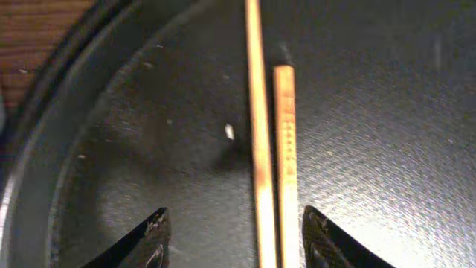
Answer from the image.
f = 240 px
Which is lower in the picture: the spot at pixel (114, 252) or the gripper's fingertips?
the spot at pixel (114, 252)
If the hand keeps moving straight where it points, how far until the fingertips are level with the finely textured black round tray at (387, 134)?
3.9 centimeters
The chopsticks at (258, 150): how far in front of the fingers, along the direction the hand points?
2.9 centimeters
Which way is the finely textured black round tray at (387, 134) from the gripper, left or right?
right
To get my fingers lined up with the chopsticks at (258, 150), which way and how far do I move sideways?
right 1.0 centimeters
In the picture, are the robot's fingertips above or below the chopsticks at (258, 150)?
below
